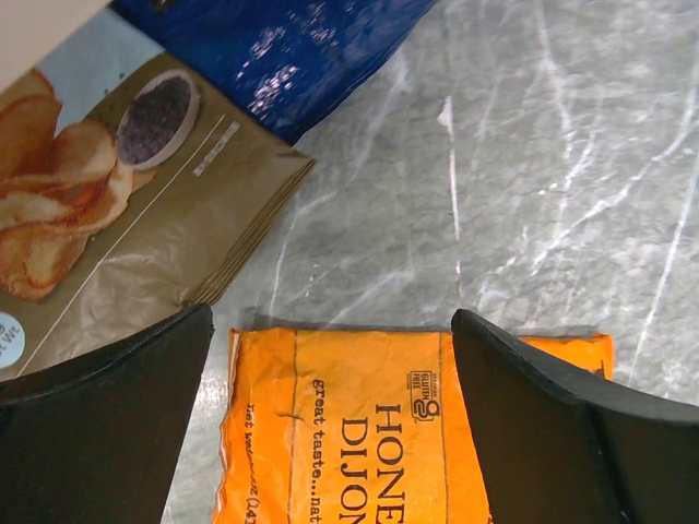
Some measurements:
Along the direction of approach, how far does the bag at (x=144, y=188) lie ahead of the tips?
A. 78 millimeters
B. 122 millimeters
A
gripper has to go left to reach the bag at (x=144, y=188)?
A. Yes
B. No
A
